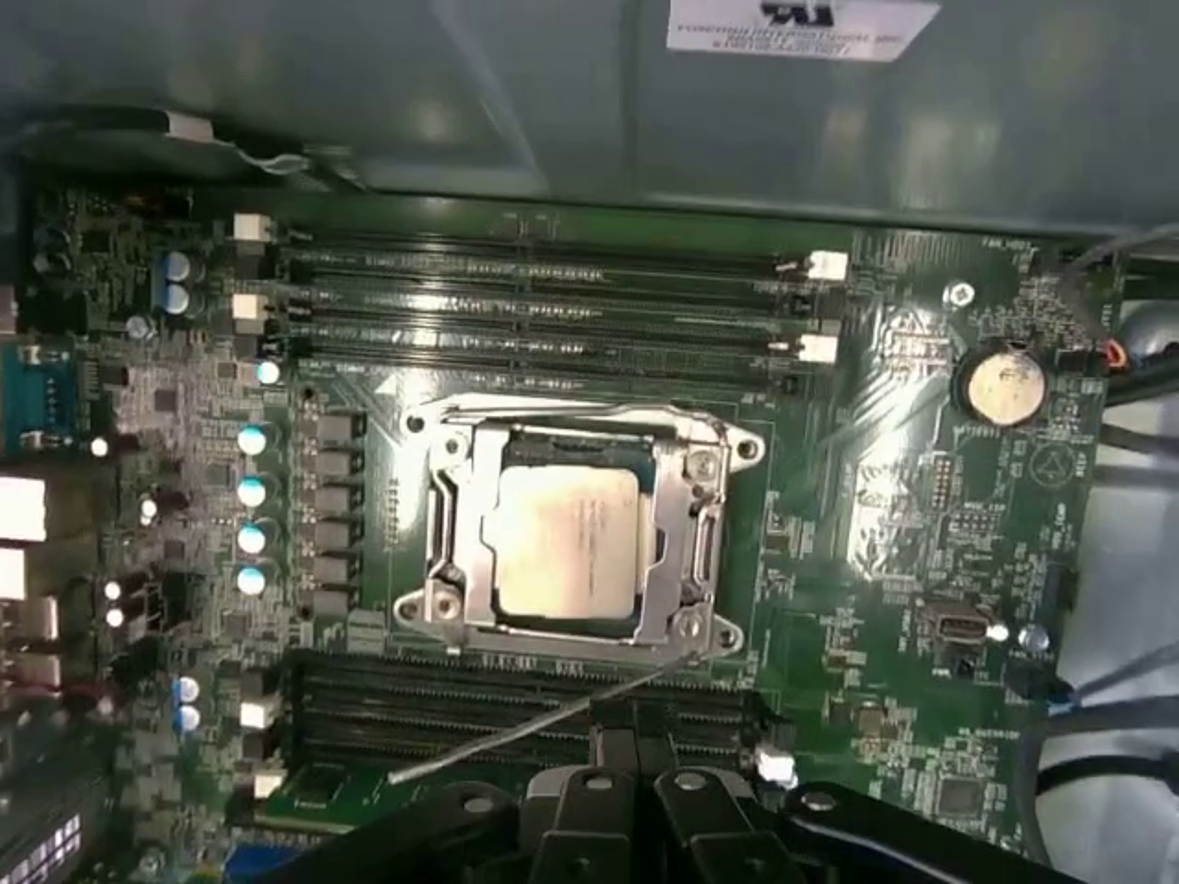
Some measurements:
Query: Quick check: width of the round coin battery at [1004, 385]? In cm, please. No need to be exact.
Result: Maybe 2 cm.
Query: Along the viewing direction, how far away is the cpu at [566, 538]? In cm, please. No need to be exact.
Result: I'd estimate 21 cm.
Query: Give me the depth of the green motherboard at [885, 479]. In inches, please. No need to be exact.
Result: Approximately 8 in.
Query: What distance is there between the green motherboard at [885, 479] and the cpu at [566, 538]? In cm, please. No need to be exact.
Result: 9 cm or so.
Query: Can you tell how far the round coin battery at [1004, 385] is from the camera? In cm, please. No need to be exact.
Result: About 20 cm.
